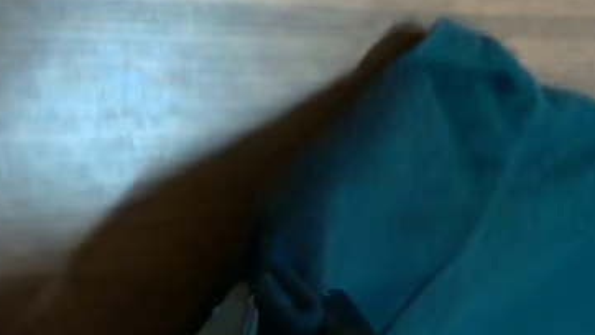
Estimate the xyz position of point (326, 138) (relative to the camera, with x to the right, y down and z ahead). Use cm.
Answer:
(0.9, -0.9, 16.7)

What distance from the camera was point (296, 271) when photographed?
0.16 meters

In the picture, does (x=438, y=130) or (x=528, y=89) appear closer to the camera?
(x=438, y=130)

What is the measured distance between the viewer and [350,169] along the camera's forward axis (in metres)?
0.17

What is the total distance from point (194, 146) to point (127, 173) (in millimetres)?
19

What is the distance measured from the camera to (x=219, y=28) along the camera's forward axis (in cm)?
14.9

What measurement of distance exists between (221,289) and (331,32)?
85mm

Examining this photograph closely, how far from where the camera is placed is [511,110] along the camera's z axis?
200mm

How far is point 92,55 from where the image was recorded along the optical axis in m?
0.13

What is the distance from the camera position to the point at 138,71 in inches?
5.45

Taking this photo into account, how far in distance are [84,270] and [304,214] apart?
0.06 m

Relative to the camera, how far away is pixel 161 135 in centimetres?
14.3

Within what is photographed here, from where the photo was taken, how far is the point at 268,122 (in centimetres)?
15.9

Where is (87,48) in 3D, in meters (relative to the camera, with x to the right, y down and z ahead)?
(-0.053, -0.030, 0.132)

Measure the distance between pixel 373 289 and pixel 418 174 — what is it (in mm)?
40

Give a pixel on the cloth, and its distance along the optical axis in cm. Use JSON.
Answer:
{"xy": [554, 250], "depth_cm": 22.6}

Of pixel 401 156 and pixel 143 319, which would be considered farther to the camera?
pixel 401 156

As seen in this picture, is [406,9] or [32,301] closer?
[32,301]
